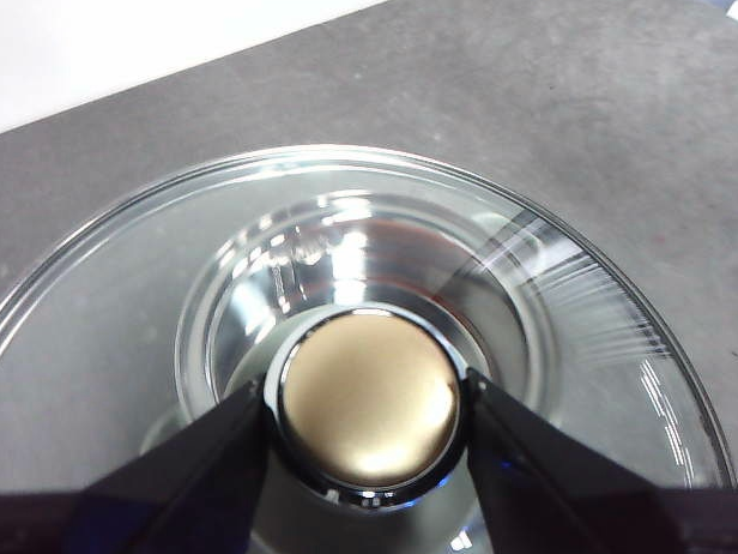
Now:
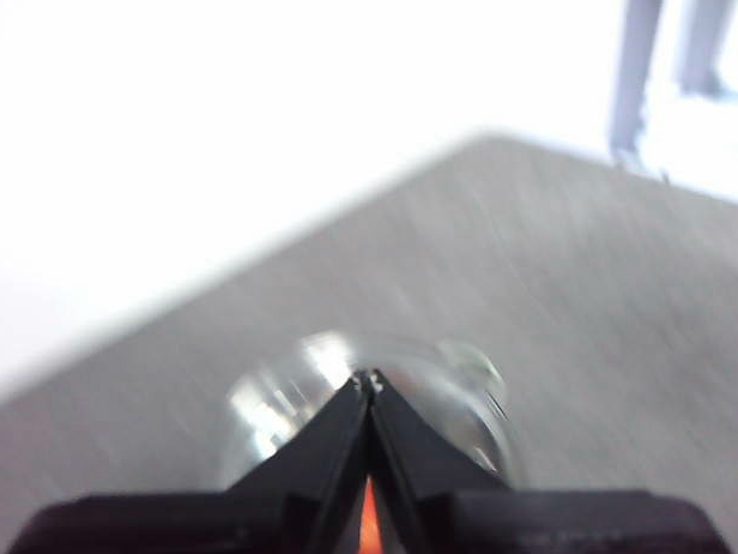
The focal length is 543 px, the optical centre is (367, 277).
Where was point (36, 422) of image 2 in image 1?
out of view
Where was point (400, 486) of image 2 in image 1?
on the gripper
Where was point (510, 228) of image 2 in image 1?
[583, 71]
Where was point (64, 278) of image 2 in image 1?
[32, 32]
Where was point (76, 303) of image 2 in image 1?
[47, 67]
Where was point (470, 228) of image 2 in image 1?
[534, 62]
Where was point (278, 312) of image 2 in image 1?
[289, 124]
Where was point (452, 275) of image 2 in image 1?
[502, 117]
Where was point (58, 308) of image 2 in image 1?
[24, 70]
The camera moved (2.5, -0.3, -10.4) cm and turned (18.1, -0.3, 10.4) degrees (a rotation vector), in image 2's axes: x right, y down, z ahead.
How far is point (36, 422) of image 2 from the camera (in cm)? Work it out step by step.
In image 1: out of view, so can't triangulate
Estimated depth ~ 67.4 cm
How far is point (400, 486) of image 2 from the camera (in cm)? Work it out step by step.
In image 1: it moves with the camera, so can't triangulate
Estimated depth ~ 8.3 cm
